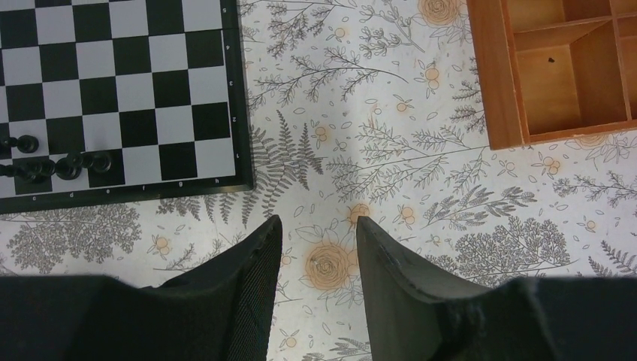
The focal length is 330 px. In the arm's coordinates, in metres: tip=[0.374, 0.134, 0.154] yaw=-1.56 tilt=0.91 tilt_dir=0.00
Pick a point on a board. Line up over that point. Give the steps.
Board: at (122, 84)
Spot straight below the gripper: (320, 209)
Error right in the picture ≈ -0.173 m
Error up in the picture ≈ 0.111 m
Picture right, in the arm's axes = (cos(yaw), sin(yaw)) = (cos(-1.56), sin(-1.56)) = (0.011, -1.000)
Picture up, in the arm's axes = (-sin(yaw), cos(yaw)) = (1.000, 0.011)
Move = error right × picture right + error up × picture up = -0.173 × (0.011, -1.000) + 0.111 × (1.000, 0.011) = (0.109, 0.174) m
Target = tip + move = (0.374, 0.134) + (0.109, 0.174) = (0.483, 0.308) m
Length of the move = √(0.109² + 0.174²) = 0.205 m
Lined up before moving (within 0.02 m)? 0.205 ≥ 0.02, so no
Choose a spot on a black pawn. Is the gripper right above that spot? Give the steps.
Black pawn: at (27, 143)
Spot straight below the gripper: (320, 209)
Error right in the picture ≈ -0.249 m
Error up in the picture ≈ 0.059 m
Picture right, in the arm's axes = (cos(yaw), sin(yaw)) = (cos(-1.56), sin(-1.56)) = (0.011, -1.000)
Picture up, in the arm's axes = (-sin(yaw), cos(yaw)) = (1.000, 0.011)
Move = error right × picture right + error up × picture up = -0.249 × (0.011, -1.000) + 0.059 × (1.000, 0.011) = (0.056, 0.250) m
Target = tip + move = (0.374, 0.134) + (0.056, 0.250) = (0.430, 0.384) m
Length of the move = √(0.056² + 0.250²) = 0.256 m
Lined up (within 0.02 m)? 0.256 ≥ 0.02, so no
